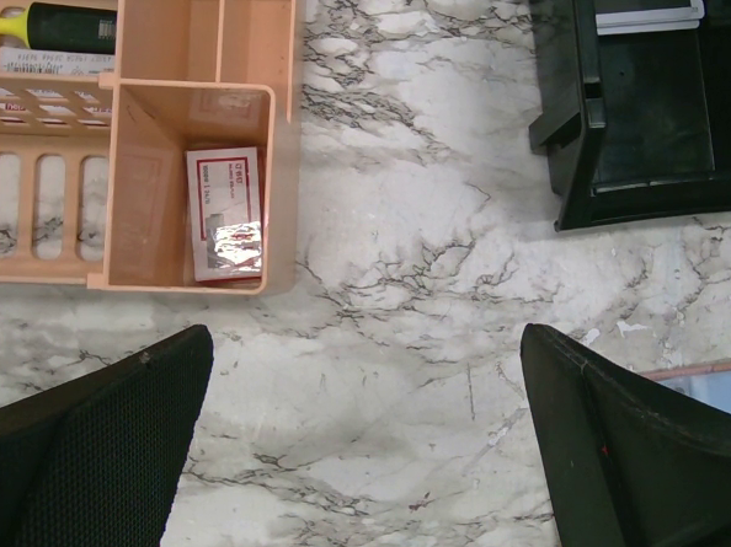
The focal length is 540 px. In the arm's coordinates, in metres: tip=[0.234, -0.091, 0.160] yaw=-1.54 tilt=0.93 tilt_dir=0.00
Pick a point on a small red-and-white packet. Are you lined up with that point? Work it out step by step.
Small red-and-white packet: at (223, 170)
Spot straight below the gripper: (364, 318)
Gap right in the image: about -0.075 m
Gap up in the image: about 0.078 m
Image right, in the arm's axes = (cos(yaw), sin(yaw)) = (cos(-1.54), sin(-1.54)) = (0.031, -1.000)
Image up, in the arm's axes = (-sin(yaw), cos(yaw)) = (1.000, 0.031)
Move = gap right * image right + gap up * image up = -0.075 * (0.031, -1.000) + 0.078 * (1.000, 0.031) = (0.076, 0.077) m
New position = tip + move = (0.234, -0.091) + (0.076, 0.077) = (0.310, -0.014) m
Length of the move = sqrt(0.076^2 + 0.077^2) = 0.108 m
Lined up (within 0.02 m)? 0.108 >= 0.02, so no
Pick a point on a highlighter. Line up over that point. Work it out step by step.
Highlighter: at (59, 28)
Spot straight below the gripper: (364, 318)
Gap right in the image: about -0.160 m
Gap up in the image: about 0.151 m
Image right, in the arm's axes = (cos(yaw), sin(yaw)) = (cos(-1.54), sin(-1.54)) = (0.031, -1.000)
Image up, in the arm's axes = (-sin(yaw), cos(yaw)) = (1.000, 0.031)
Move = gap right * image right + gap up * image up = -0.160 * (0.031, -1.000) + 0.151 * (1.000, 0.031) = (0.146, 0.165) m
New position = tip + move = (0.234, -0.091) + (0.146, 0.165) = (0.380, 0.074) m
Length of the move = sqrt(0.146^2 + 0.165^2) = 0.220 m
Already lined up (within 0.02 m)? 0.220 >= 0.02, so no
